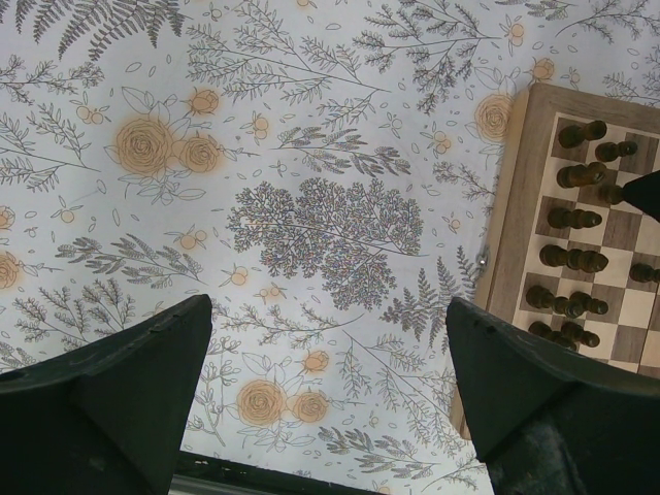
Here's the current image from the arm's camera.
(1) What's the z-distance of the spot at (x=300, y=213) from the camera (m)? Reply in plain English.
Solution: Along the camera's viewing axis, the spot at (x=300, y=213) is 0.318 meters out.
(2) Please compute the straight-line distance between the board at (x=515, y=217) and the spot at (x=300, y=213). Measure in m. Reply in plain English.
Solution: The 3D distance between the board at (x=515, y=217) and the spot at (x=300, y=213) comes to 0.168 meters.
(3) How far into the scene is the board at (x=515, y=217), counting from the camera (m)? Reply in plain English.
Solution: In this image, the depth of the board at (x=515, y=217) is roughly 0.312 meters.
(4) Estimate depth: the spot at (x=66, y=276). Measure in m. Reply in plain English.
Solution: The camera is separated from the spot at (x=66, y=276) by 0.302 meters.
(5) how far between the spot at (x=66, y=276) and the spot at (x=63, y=261)
Measure in m. Reply in plain English.
Solution: The 3D distance between the spot at (x=66, y=276) and the spot at (x=63, y=261) comes to 0.012 meters.
(6) Tell me the distance from the camera to the spot at (x=354, y=147). Measure in m. Reply in plain English.
Solution: The spot at (x=354, y=147) appears at a camera distance of 0.318 meters.
